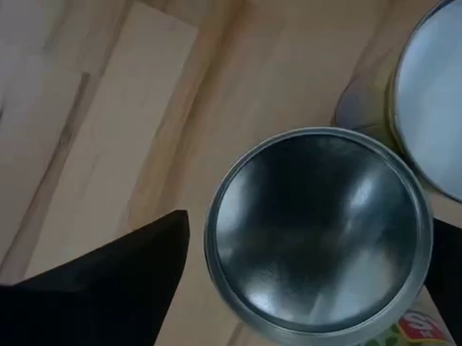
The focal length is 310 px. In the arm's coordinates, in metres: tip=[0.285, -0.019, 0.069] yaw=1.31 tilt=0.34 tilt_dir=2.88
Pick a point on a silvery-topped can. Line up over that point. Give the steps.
Silvery-topped can: at (319, 235)
Going straight down, the gripper lands at: (306, 230)
Offset right in the image ≈ 0.002 m
Offset up in the image ≈ 0.003 m
Image right, in the arm's axes = (cos(yaw), sin(yaw)) = (cos(1.31), sin(1.31)) = (0.258, 0.966)
Image up, in the arm's axes = (-sin(yaw), cos(yaw)) = (-0.966, 0.258)
Move = offset right × image right + offset up × image up = 0.002 × (0.258, 0.966) + 0.003 × (-0.966, 0.258) = (-0.002, 0.003) m
Target = tip + move = (0.285, -0.019) + (-0.002, 0.003) = (0.283, -0.016) m
Length of the move = √((-0.002)² + 0.003²) = 0.004 m
Lined up already (within 0.02 m)? 0.004 < 0.02, so yes
